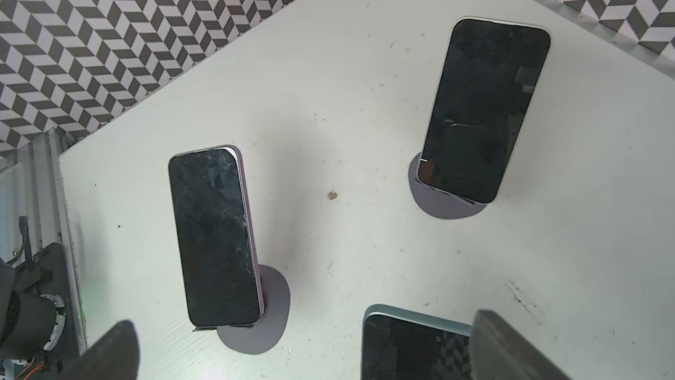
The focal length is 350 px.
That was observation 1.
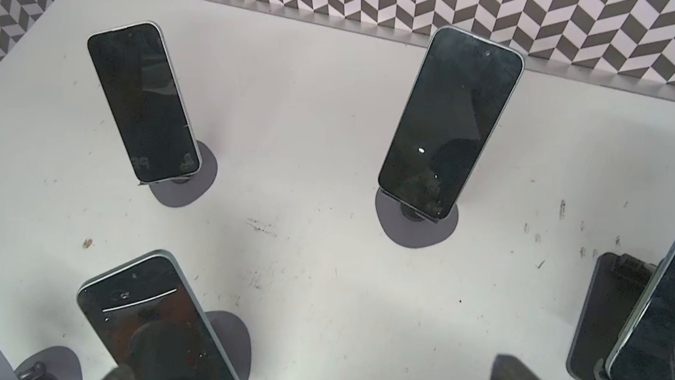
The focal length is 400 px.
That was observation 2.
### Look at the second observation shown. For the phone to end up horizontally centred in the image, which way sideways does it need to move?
Right.

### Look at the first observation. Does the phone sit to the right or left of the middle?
Right.

